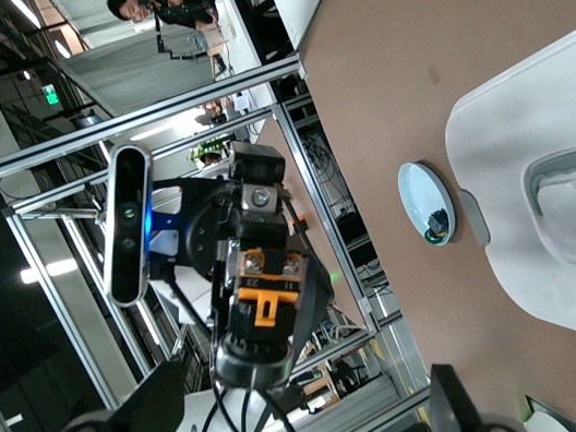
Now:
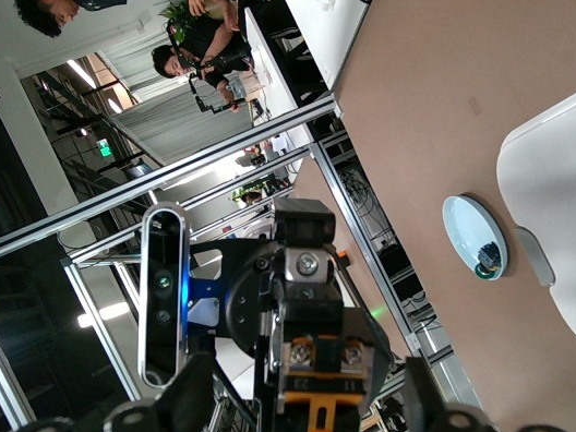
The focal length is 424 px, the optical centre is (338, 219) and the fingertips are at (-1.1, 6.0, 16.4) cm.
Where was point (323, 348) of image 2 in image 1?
[270, 257]
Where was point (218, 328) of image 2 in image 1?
[178, 257]
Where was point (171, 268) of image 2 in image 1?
[136, 201]
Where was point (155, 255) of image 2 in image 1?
[120, 189]
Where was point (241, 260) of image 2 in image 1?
[201, 197]
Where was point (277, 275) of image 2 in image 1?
[235, 205]
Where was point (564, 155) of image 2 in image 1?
[503, 122]
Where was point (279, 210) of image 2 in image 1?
[238, 152]
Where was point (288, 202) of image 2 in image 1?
[246, 146]
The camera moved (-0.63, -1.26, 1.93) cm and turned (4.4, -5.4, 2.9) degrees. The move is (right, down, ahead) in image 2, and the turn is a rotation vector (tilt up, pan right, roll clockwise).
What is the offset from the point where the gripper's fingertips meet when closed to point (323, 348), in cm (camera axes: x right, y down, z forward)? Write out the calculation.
In image 1: (270, 257)
Lens distortion: small
Without the rotation = (270, 257) rotated by (-4.4, 5.4, -2.9) degrees = (313, 292)
Shift in y = 292 - 348 = -56 px
Pixels from centre = 292 - 219 = 73 px
Depth = (focal length · move down - pixels from centre · move ahead) / shift = (424 · (-1.26) - 73 · 1.93) / (-56) = (-534.24 - 140.89) / (-56) = -675.13 / (-56) = 12.1 cm
Right of the camera = (x - centre x) · depth / focal length = (323 - 338) · 12.1 / 424 = -0.4 cm
Down from the camera = (y - centre y) · depth / focal length = (348 - 219) · 12.1 / 424 = 3.7 cm
From the fingertips = (right, down, depth) - fingertips = (-0.4, 3.7, 12.1) - (-1.1, 6.0, 16.4) = (0.7, -2.3, -4.3) cm
Between the fingers? no
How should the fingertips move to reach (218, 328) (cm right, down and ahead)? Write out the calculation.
In image 1: (178, 257)
Lens distortion: small
Without the rotation = (178, 257) rotated by (-4.4, 5.4, -2.9) degrees = (224, 295)
Shift in y = 295 - 328 = -33 px
Pixels from centre = 295 - 219 = 76 px
Depth = (focal length · move down - pixels from centre · move ahead) / shift = (424 · (-1.26) - 76 · 1.93) / (-33) = (-534.24 - 146.68) / (-33) = -680.92 / (-33) = 20.6 cm
Right of the camera = (x - centre x) · depth / focal length = (218 - 338) · 20.6 / 424 = -5.8 cm
Down from the camera = (y - centre y) · depth / focal length = (328 - 219) · 20.6 / 424 = 5.3 cm
From the fingertips = (right, down, depth) - fingertips = (-5.8, 5.3, 20.6) - (-1.1, 6.0, 16.4) = (-4.7, -0.7, 4.2) cm
Between the fingers? no
